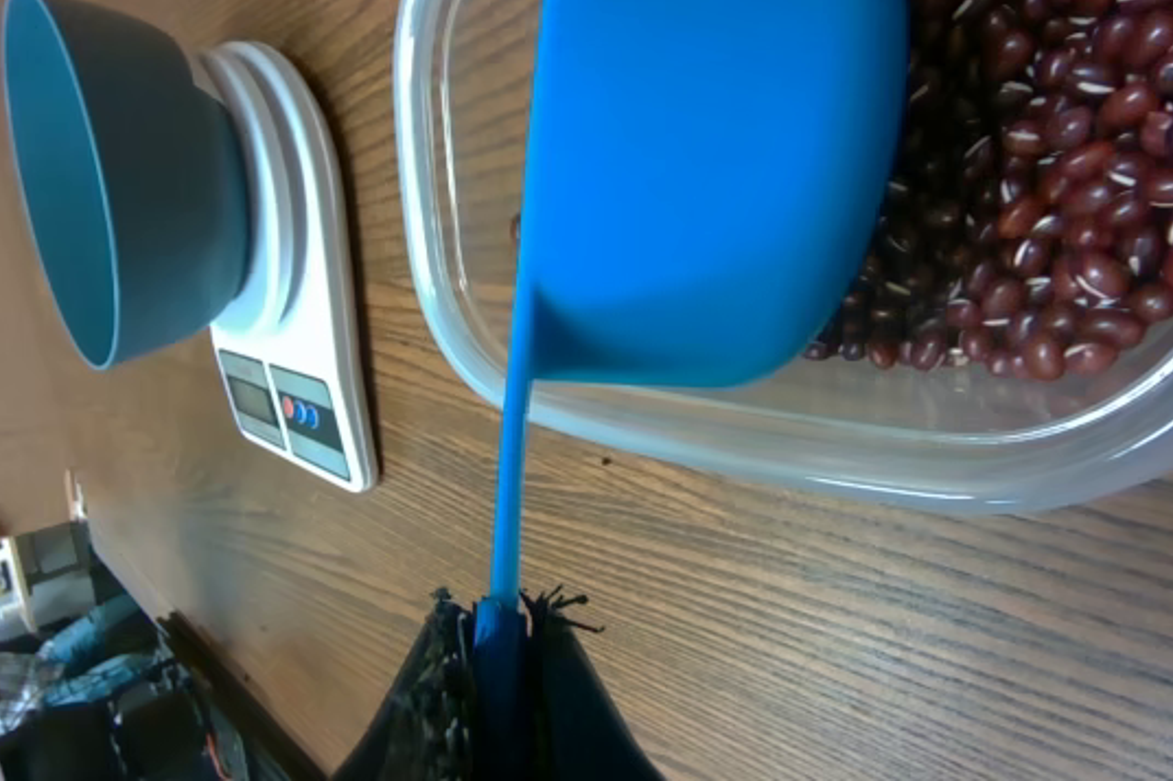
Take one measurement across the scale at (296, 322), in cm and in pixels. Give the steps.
Physical size ≈ 21.8 cm
Edge pixels: (249, 42), (303, 467)
Apparent size = √((303 − 249)² + (467 − 42)²) = 428 px
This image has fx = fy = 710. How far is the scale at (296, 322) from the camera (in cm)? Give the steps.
Distance = focal length × physical size / apparent size = 710 × 21.8 / 428 = 36.2 cm
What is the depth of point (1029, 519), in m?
0.157
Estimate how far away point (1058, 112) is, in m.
0.111
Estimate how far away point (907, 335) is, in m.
0.139
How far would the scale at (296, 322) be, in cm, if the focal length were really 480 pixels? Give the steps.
Distance = focal length × physical size / apparent size = 480 × 21.8 / 428 = 24.4 cm
